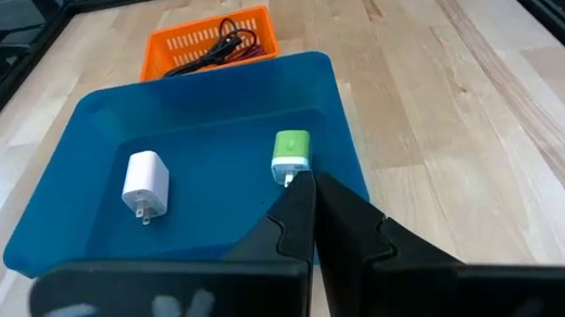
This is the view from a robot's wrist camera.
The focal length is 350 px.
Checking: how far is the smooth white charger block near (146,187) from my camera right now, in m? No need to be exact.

0.29 m.

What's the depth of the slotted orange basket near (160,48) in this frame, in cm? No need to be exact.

46 cm.

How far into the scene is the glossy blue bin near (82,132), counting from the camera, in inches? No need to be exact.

13 in.

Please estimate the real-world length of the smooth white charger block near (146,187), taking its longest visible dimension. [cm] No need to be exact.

6 cm.

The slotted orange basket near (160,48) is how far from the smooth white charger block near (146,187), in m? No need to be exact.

0.23 m.

